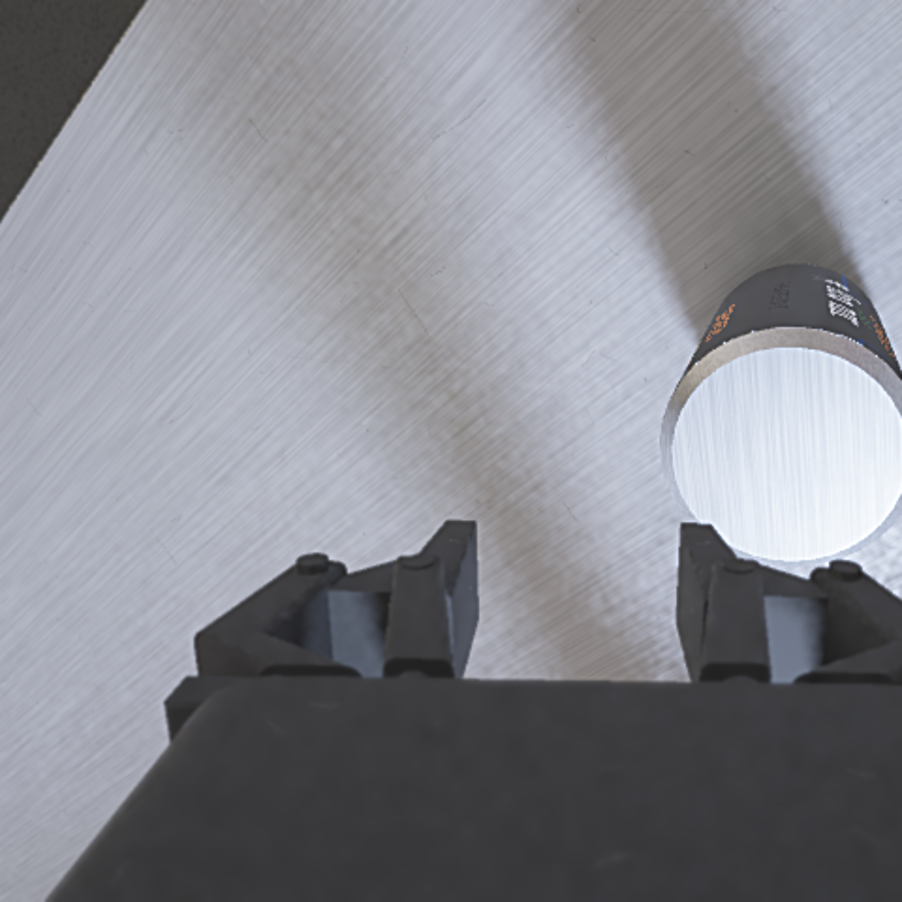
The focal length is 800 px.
* **which closer to hand, pixel 113,636 or the can at 793,421:** can at 793,421
* **fingertip-to-pixel 795,51 displacement (meters; use signs: + is right and up and forward):** (+0.075, +0.117, +0.176)
* **lateral and vertical TCP move to pixel 782,14 (meters; positive means right and up):** (+0.069, +0.129)
